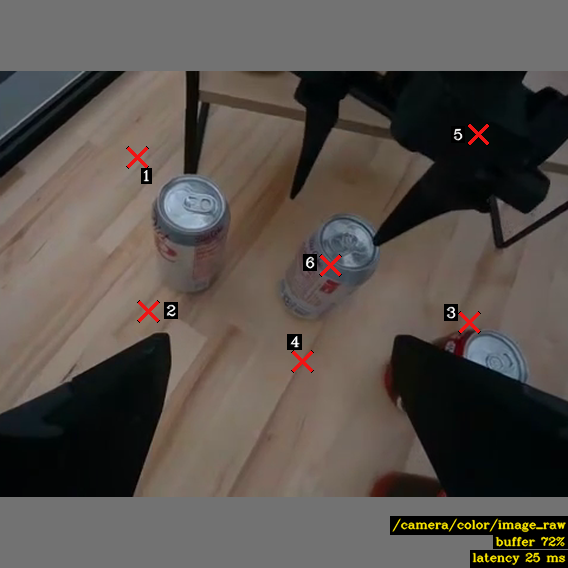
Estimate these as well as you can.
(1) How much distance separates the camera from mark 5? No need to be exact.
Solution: The depth is 7 inches.
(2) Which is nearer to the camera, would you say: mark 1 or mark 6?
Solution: Going with mark 6.
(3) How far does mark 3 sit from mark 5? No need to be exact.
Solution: Straight line: 13 inches.
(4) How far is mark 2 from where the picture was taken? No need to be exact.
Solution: Close to 15 inches.
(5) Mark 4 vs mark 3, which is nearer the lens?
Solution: Mark 4 is the nearer one.
